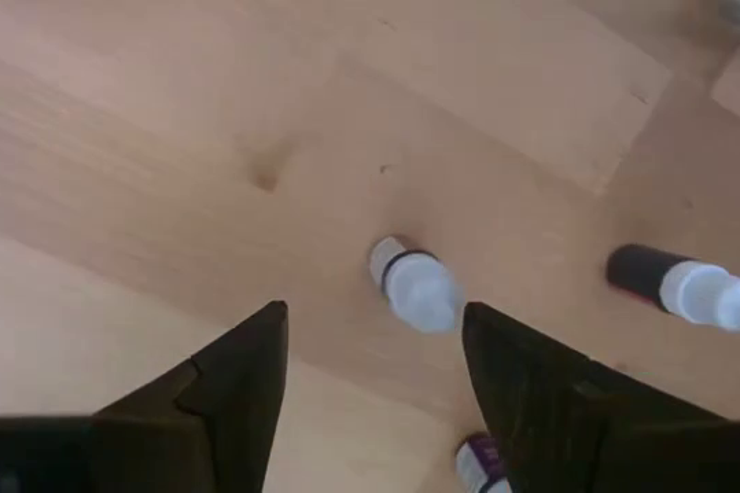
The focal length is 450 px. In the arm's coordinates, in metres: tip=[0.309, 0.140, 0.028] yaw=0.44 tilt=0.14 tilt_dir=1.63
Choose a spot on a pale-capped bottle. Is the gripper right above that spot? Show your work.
Pale-capped bottle: pixel (412, 284)
Going straight down, the gripper lands at: (376, 295)
Gap right in the image ≈ 0.008 m
Gap up in the image ≈ 0.007 m
Image right, in the arm's axes = (cos(yaw), sin(yaw)) = (cos(0.44), sin(0.44)) = (0.905, 0.426)
Image up, in the arm's axes = (-sin(yaw), cos(yaw)) = (-0.426, 0.905)
Move = gap right · image right + gap up · image up = 0.008 · (0.905, 0.426) + 0.007 · (-0.426, 0.905) = (0.004, 0.010) m
Goal = tip + move = (0.309, 0.140) + (0.004, 0.010) = (0.313, 0.150) m
Distance to move = √(0.004² + 0.010²) = 0.011 m
Lined up (within 0.02 m)? 0.011 < 0.02, so yes
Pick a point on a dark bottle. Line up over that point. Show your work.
Dark bottle: pixel (688, 284)
Going straight down, the gripper lands at: (376, 295)
Gap right in the image ≈ 0.092 m
Gap up in the image ≈ 0.003 m
Image right, in the arm's axes = (cos(yaw), sin(yaw)) = (cos(0.44), sin(0.44)) = (0.905, 0.426)
Image up, in the arm's axes = (-sin(yaw), cos(yaw)) = (-0.426, 0.905)
Move = gap right · image right + gap up · image up = 0.092 · (0.905, 0.426) + 0.003 · (-0.426, 0.905) = (0.082, 0.042) m
Goal = tip + move = (0.309, 0.140) + (0.082, 0.042) = (0.391, 0.182) m
Distance to move = √(0.082² + 0.042²) = 0.092 m
Lined up before moving (within 0.02 m)? 0.092 ≥ 0.02, so no
